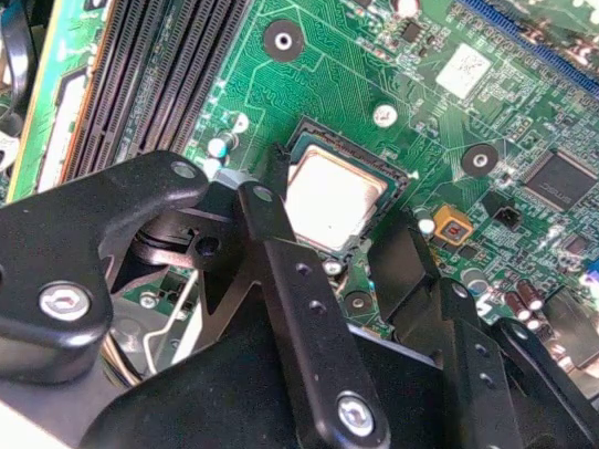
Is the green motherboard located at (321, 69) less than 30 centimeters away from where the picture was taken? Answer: yep
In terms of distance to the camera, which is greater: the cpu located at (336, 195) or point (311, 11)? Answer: Of the cpu located at (336, 195) and point (311, 11), the more remote from the camera is the cpu located at (336, 195).
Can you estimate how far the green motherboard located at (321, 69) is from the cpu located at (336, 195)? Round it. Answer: The 3D distance between the cpu located at (336, 195) and the green motherboard located at (321, 69) comes to 4 centimeters.
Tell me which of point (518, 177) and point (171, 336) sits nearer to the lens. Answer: Checking point (518, 177) against point (171, 336), the one with less depth is point (518, 177).
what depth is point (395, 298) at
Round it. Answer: Seen from the camera, point (395, 298) lies at a depth of 13 centimeters.
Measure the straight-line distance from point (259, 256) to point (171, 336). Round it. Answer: The direct distance between point (259, 256) and point (171, 336) works out to 10 centimeters.
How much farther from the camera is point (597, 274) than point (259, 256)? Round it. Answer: Taking point (259, 256) as the reference, point (597, 274) is farther away by 7 centimeters.
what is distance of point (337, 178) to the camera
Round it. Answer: The depth of point (337, 178) is 14 centimeters.
